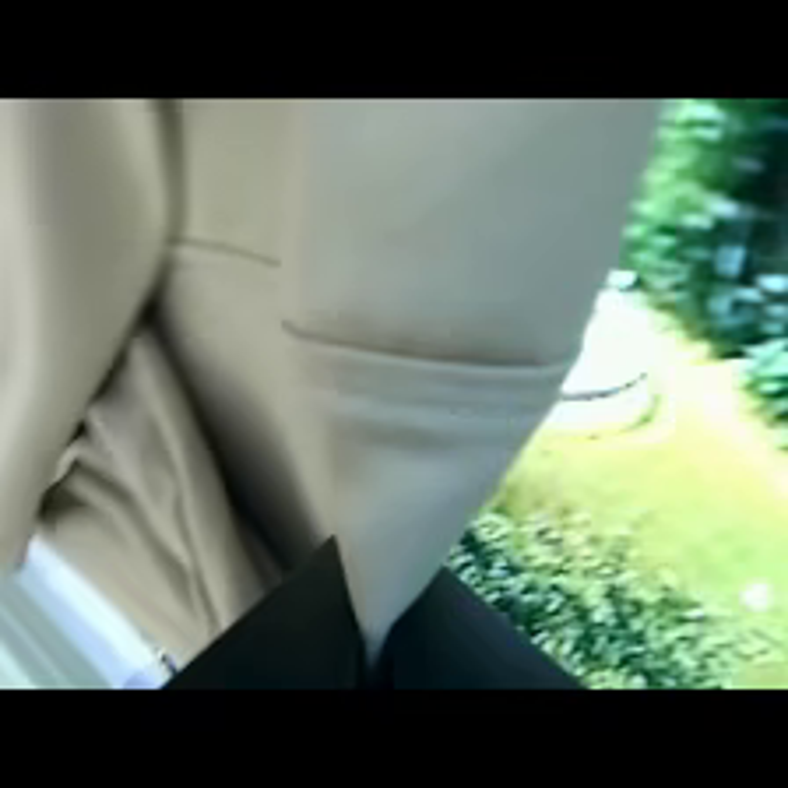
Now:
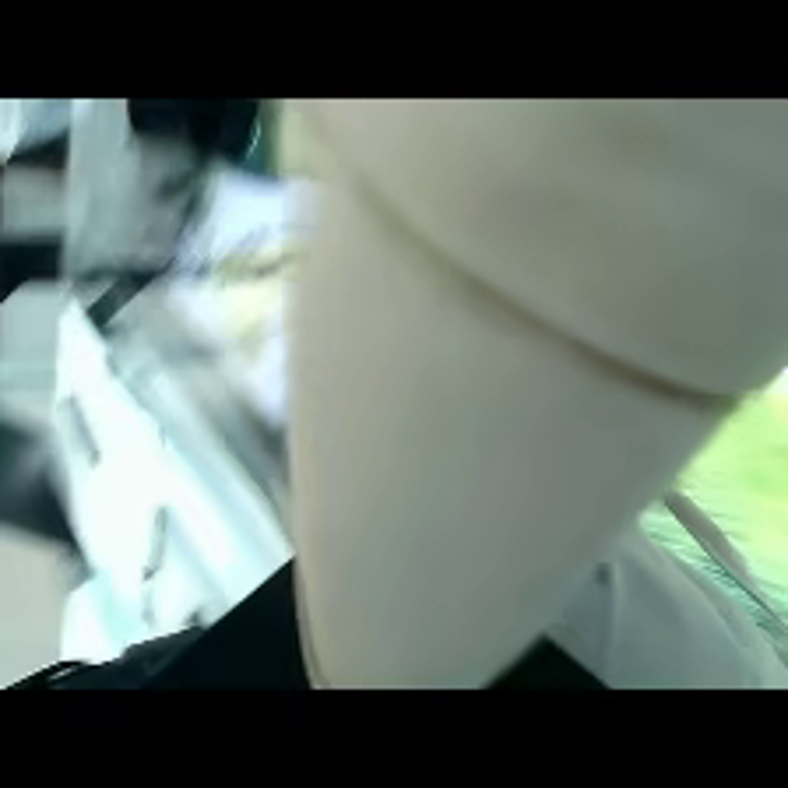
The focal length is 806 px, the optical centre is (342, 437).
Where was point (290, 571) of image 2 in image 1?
on the gripper
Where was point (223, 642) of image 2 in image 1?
on the gripper
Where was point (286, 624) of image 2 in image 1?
on the gripper
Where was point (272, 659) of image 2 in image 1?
on the gripper
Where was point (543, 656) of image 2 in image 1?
on the gripper
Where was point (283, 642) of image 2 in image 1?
on the gripper
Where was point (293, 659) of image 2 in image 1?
on the gripper
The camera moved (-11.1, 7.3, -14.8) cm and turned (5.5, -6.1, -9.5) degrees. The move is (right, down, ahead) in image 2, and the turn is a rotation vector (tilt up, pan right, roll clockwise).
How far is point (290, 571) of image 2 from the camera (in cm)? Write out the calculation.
Match in image 1: it moves with the camera, so can't triangulate
Estimated depth: about 13.6 cm
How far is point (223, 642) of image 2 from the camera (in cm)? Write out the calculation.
Match in image 1: it moves with the camera, so can't triangulate
Estimated depth: about 11.2 cm
